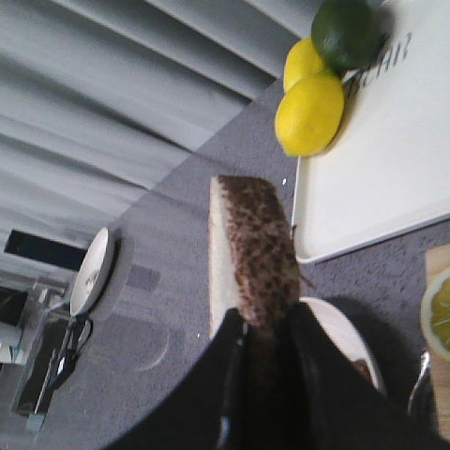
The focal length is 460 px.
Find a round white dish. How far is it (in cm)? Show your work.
Position in the image: (92, 277)
Endpoints: (76, 315), (110, 233)
Span in the image = sqrt((110 - 76)^2 + (315 - 233)^2) = 89 px
True span ≈ 20.2 cm
Distance from the camera = focal length * true span / span in the image = 460 * 20.2 / 89 = 104.4 cm
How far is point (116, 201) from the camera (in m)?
1.126
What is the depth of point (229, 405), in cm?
7.1
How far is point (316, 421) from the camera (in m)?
0.067
